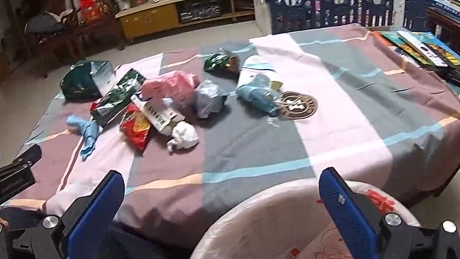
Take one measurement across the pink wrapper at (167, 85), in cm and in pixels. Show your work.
Actual span ≈ 9.1 cm
Endpoints: (143, 83), (194, 88)
Span in the image = √((194 − 143)² + (88 − 83)²) = 51 px
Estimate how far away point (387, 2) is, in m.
1.458
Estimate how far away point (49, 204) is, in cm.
27.9
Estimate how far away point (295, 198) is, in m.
0.270
